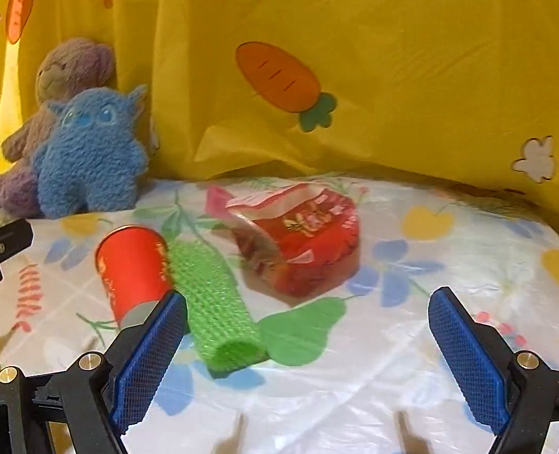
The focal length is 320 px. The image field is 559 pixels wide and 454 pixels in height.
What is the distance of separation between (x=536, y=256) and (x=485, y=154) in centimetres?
13.3

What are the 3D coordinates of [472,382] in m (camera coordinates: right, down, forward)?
(0.053, 0.045, 0.071)

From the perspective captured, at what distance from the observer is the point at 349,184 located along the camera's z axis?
0.421m

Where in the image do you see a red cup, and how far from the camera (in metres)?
(132, 275), 0.226 metres

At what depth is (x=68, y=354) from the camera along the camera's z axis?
0.219 m

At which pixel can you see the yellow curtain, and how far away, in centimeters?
[413,23], 27.5 centimeters

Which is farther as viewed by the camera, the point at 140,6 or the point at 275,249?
the point at 140,6

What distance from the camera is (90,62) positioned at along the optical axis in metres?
0.484

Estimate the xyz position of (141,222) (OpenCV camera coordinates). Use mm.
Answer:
(-171, -5, 376)

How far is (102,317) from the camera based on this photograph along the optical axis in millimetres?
261

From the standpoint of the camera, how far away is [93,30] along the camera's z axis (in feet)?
1.615

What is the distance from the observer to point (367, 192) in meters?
0.407

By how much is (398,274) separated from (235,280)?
158 millimetres

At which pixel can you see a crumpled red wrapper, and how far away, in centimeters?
(303, 238), 25.8 centimeters

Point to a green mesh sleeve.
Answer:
[219,307]

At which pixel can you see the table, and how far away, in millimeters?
[360,417], 179 millimeters

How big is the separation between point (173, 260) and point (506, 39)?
1.240 ft

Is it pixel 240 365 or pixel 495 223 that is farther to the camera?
pixel 495 223

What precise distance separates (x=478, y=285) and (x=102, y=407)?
30.7cm

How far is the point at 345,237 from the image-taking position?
0.293 meters

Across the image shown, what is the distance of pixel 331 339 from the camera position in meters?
0.239

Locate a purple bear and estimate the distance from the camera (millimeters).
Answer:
[61, 86], 466 millimeters

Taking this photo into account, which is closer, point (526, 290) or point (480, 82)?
point (526, 290)
